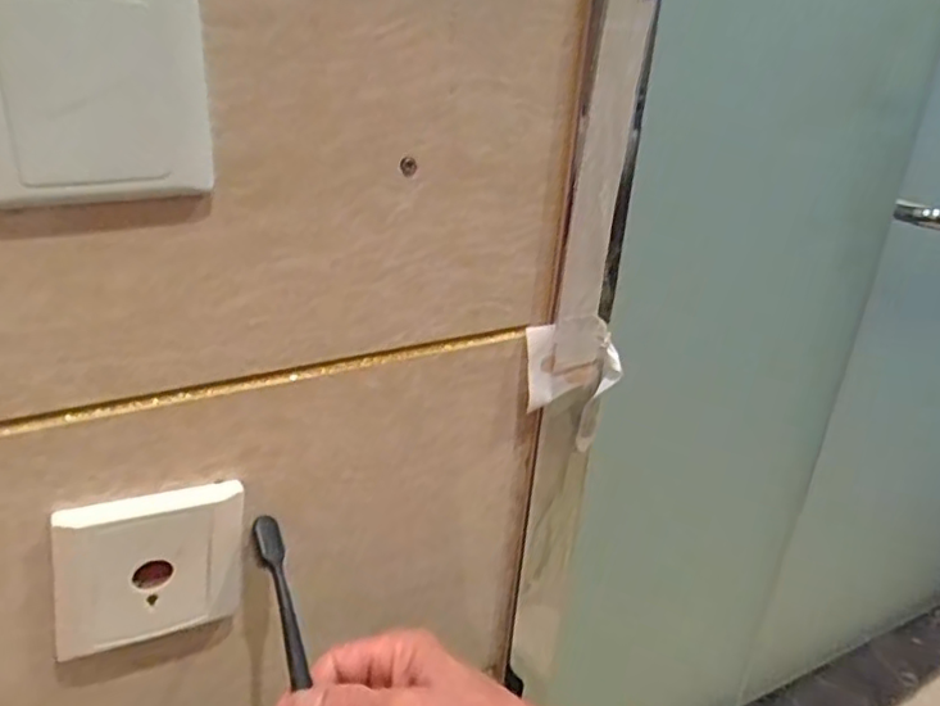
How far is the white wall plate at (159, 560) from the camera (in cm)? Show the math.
Edges: (51, 569), (242, 569)
True span ≈ 9.3 cm
Span in the image = 242 − 51 = 191 px
Focal length ≈ 710 px
Distance = focal length × true span ÷ span in the image = 710 × 9.3 ÷ 191 = 34.6 cm
